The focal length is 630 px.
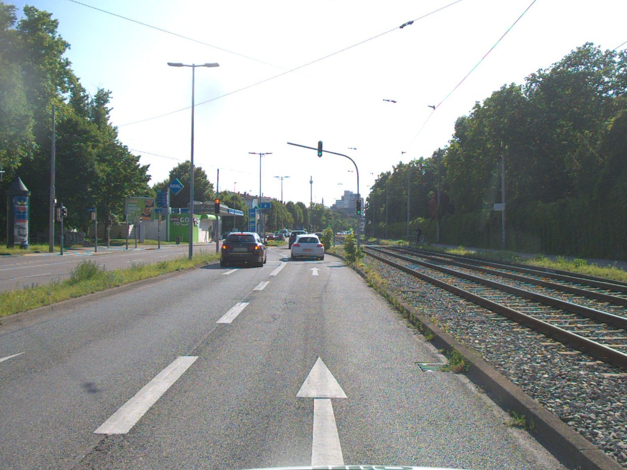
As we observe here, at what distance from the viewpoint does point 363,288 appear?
18389 millimetres

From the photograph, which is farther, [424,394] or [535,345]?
[535,345]

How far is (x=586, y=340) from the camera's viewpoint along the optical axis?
9.92m

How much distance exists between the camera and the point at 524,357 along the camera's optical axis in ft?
26.4

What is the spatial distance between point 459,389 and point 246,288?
12.4 metres

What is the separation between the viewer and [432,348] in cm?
892

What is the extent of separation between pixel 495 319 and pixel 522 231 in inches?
1313

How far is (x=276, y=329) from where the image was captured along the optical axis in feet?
34.5

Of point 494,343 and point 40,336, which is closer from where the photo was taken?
point 494,343

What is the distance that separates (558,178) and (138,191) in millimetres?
54335

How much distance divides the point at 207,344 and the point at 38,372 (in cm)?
249

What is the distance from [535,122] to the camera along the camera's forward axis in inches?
1661

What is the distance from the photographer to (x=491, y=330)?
10337mm

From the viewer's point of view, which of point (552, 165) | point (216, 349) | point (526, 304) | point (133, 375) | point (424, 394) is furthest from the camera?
point (552, 165)

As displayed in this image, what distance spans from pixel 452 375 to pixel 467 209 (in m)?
57.9

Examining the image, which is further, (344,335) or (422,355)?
(344,335)

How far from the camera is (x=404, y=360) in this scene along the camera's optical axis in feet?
26.4

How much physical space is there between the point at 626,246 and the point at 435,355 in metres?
24.4

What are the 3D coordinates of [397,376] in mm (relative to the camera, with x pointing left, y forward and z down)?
(-960, 7182, 1529)

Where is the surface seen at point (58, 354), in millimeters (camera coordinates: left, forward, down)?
(3270, 8221, 1466)

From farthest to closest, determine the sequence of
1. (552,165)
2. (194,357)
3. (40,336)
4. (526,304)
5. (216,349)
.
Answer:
(552,165)
(526,304)
(40,336)
(216,349)
(194,357)

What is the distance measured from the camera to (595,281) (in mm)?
20012

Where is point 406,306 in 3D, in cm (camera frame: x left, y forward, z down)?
(-191, 1297, 141)
